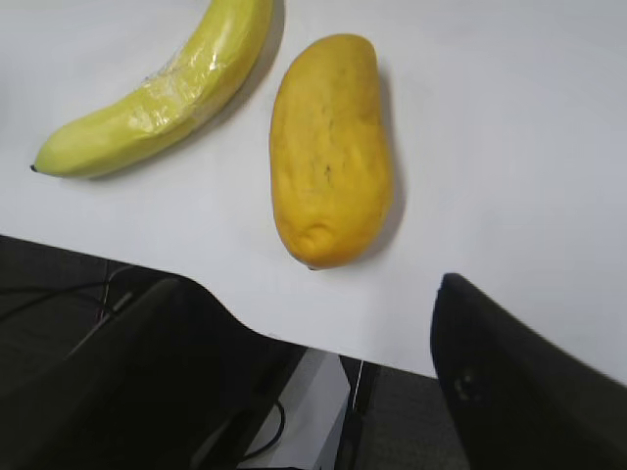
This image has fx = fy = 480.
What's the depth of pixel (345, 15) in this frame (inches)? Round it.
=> I'd say 10in.
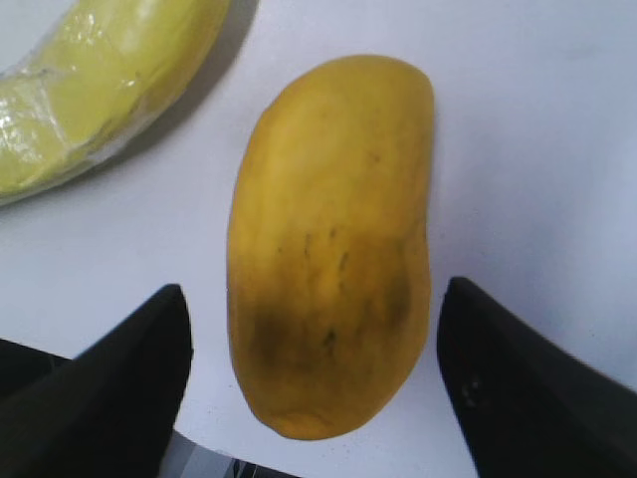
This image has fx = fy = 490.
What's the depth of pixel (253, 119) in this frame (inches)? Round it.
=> I'd say 6in.
